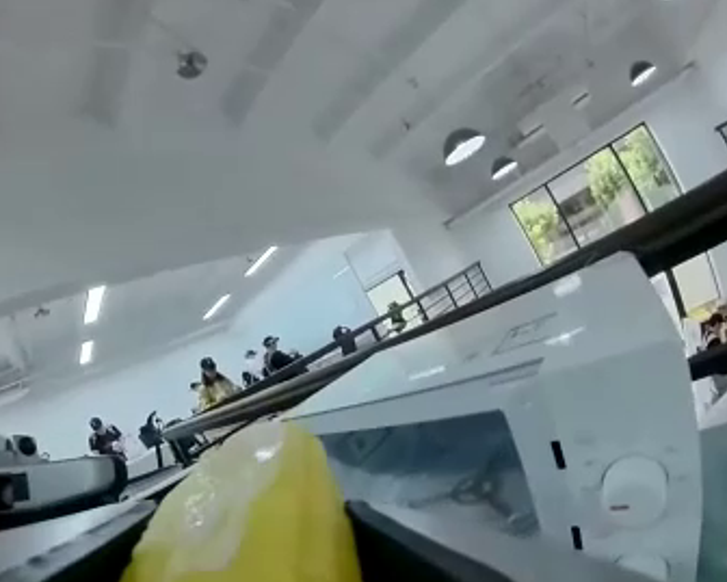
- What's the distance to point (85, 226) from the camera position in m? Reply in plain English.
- Approximately 1.69 m.
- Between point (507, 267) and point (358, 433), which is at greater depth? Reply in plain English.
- Point (507, 267) is more distant.
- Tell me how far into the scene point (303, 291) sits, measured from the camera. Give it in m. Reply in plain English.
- Maybe 5.45 m.
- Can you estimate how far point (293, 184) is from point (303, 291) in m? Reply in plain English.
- roughly 2.28 m
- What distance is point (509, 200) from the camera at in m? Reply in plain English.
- Maybe 6.57 m.
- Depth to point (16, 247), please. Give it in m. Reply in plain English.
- Approximately 1.29 m.
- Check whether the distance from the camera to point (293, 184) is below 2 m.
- No.
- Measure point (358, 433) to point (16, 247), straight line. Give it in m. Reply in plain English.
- My estimate is 2.28 m.
